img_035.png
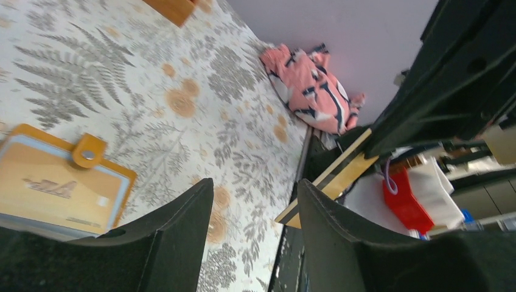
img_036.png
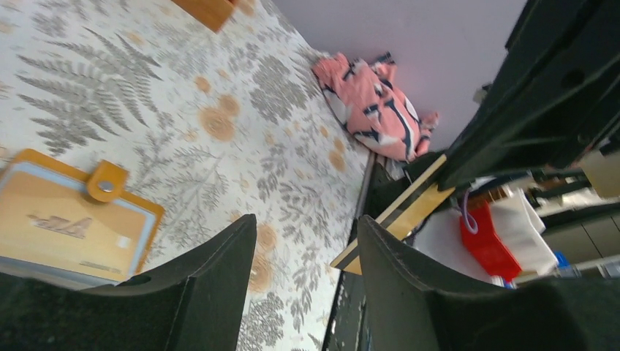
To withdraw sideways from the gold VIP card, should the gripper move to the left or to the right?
right
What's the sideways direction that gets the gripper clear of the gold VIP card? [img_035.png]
right
